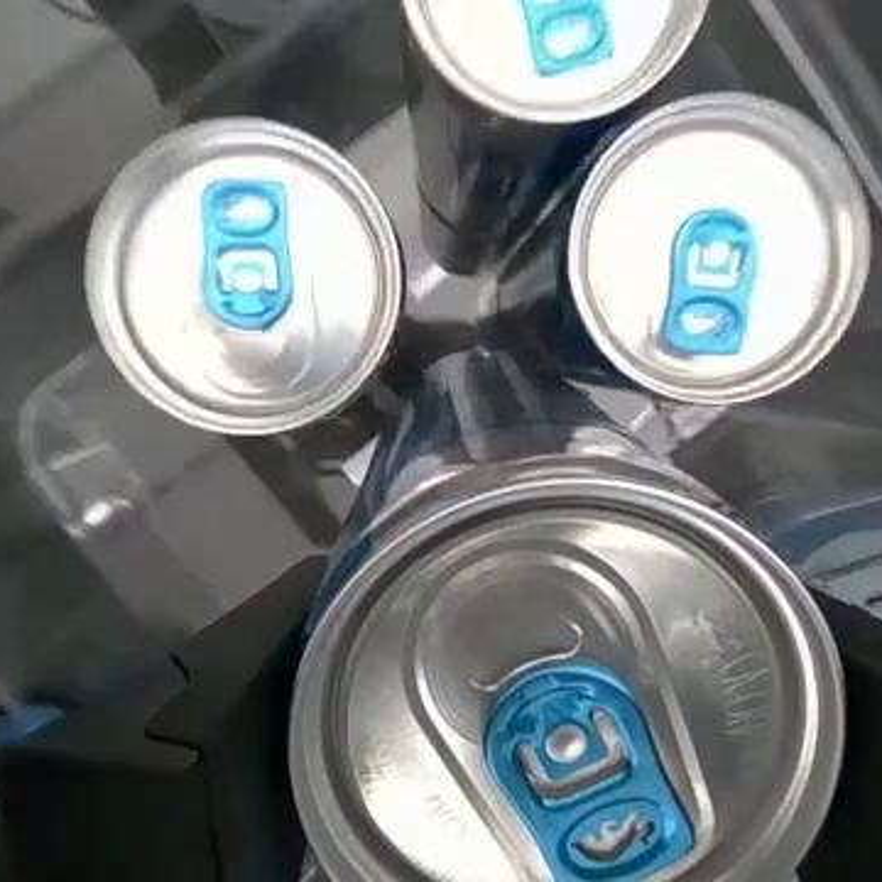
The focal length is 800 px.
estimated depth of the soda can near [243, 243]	13cm.
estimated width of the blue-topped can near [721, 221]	5cm.
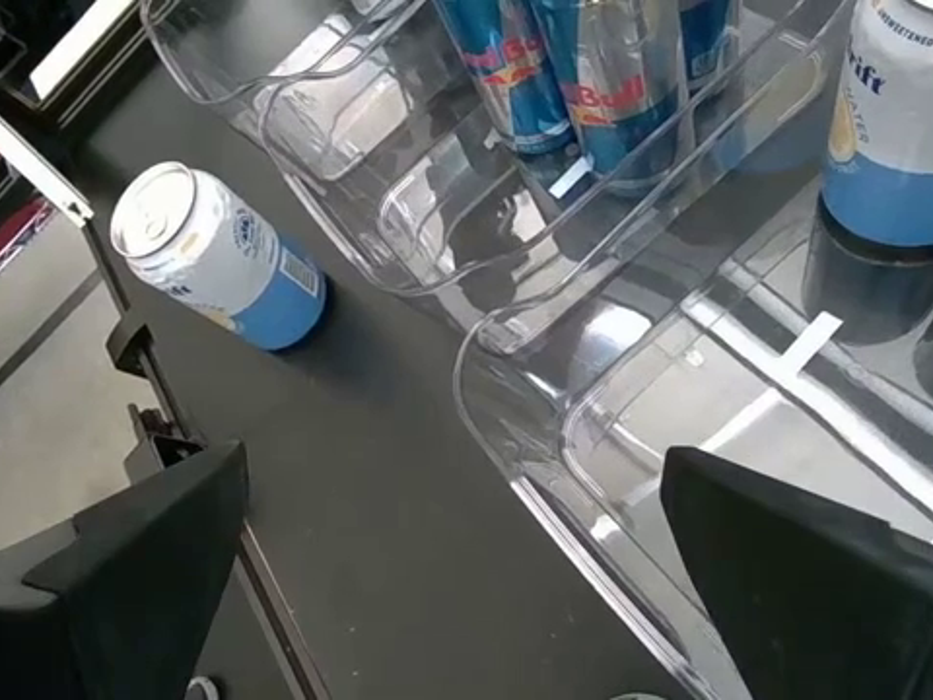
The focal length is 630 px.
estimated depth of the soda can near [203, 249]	31cm.
